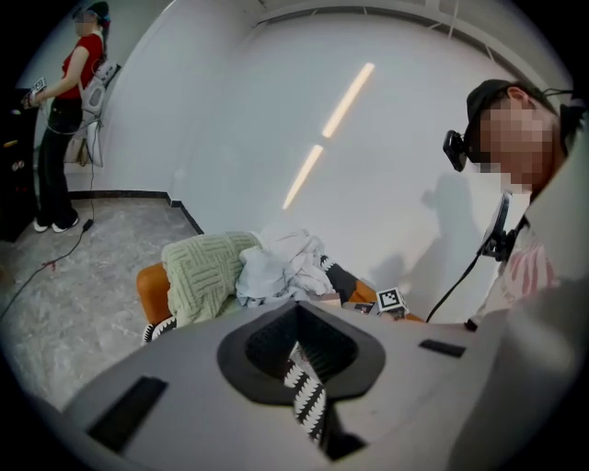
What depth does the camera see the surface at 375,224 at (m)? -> 0.561 m
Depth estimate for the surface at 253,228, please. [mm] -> 849 mm
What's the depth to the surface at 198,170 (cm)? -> 108.3 cm
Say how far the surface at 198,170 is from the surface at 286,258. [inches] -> 49.7 in
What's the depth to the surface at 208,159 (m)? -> 1.010 m
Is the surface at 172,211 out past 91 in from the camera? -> No
